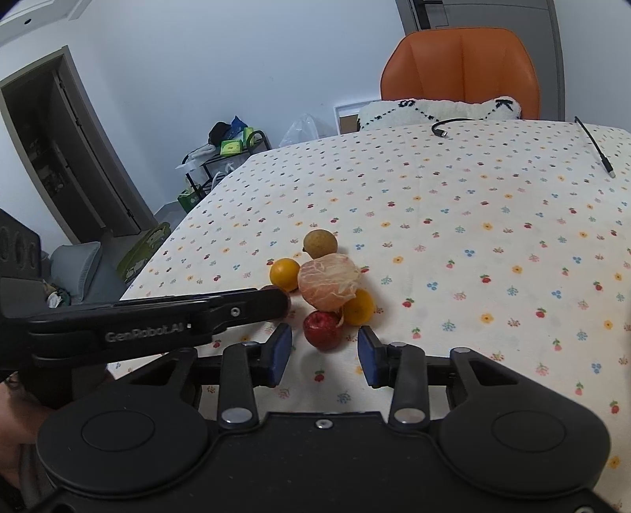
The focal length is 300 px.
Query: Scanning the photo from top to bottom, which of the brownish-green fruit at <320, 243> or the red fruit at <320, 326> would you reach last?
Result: The red fruit
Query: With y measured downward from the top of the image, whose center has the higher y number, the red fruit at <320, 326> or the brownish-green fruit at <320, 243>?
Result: The red fruit
